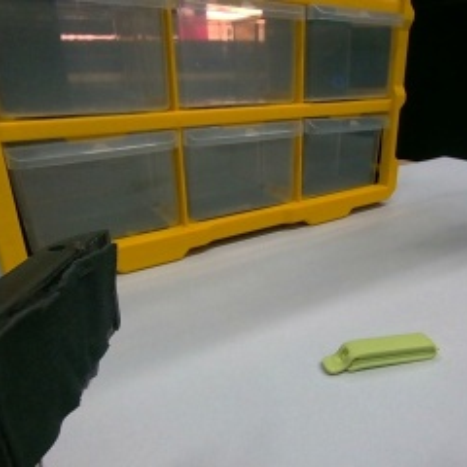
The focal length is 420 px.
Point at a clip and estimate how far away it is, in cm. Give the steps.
Location: (378, 351)
Opposite edges: (321, 361), (434, 342)
Size in pixels = sqrt((434 - 321)^2 + (361 - 342)^2) = 115 px
Actual size ≈ 6.5 cm
Distance from the camera = focal length * actual size / size in pixels = 420 * 6.5 / 115 = 23.7 cm
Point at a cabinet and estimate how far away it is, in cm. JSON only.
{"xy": [164, 137], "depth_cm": 32.0}
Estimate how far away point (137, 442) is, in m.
0.182
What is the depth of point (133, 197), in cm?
32.9
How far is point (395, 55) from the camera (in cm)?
43.3
